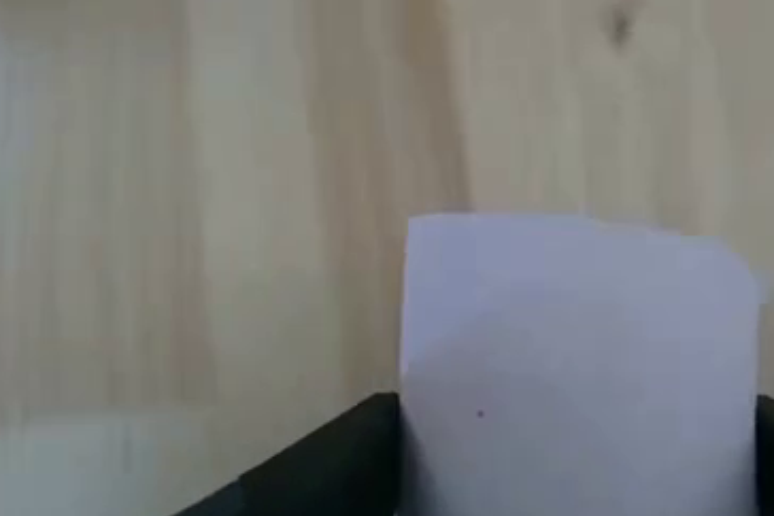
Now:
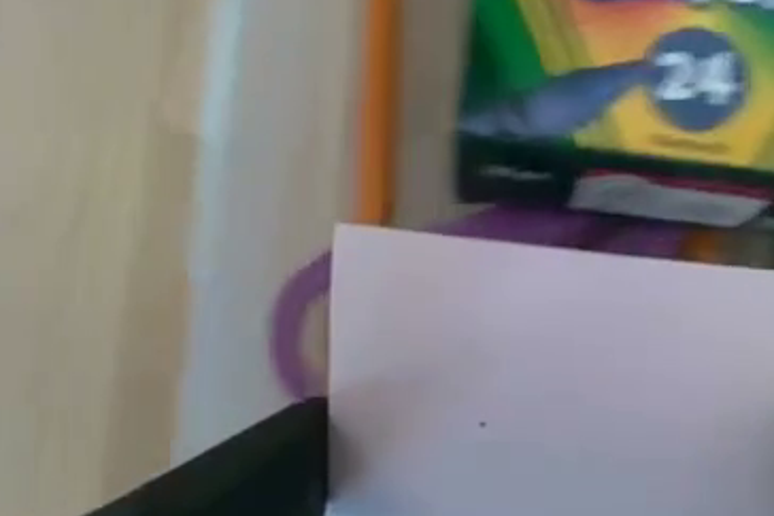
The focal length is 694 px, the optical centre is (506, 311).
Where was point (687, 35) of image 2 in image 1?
out of view
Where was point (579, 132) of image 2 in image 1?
out of view
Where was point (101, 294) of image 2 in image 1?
out of view
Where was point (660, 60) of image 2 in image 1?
out of view
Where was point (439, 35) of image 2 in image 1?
out of view
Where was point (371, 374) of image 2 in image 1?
moved
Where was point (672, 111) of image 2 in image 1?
out of view
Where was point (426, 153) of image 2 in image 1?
out of view
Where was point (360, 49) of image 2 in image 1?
out of view
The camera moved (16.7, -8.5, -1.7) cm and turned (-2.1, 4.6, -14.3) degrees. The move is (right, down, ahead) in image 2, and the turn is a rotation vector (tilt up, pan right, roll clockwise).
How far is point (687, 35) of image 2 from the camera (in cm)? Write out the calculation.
Same point in image 1: out of view, so can't triangulate
Estimated depth ≈ 10.3 cm
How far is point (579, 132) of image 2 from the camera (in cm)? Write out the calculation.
Same point in image 1: out of view, so can't triangulate
Estimated depth ≈ 10.1 cm
